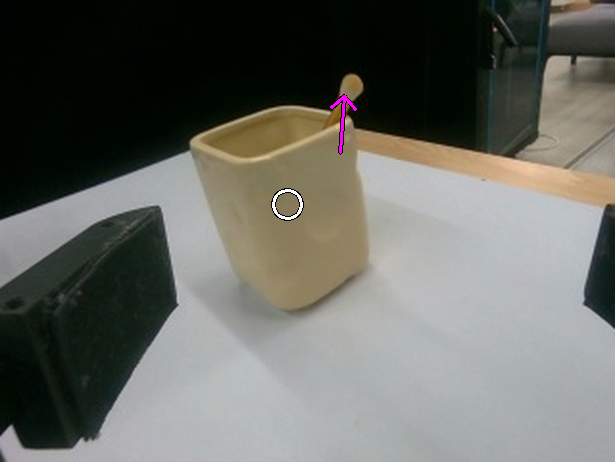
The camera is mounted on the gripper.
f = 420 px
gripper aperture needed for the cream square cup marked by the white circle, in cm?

About 9.8 centimetres

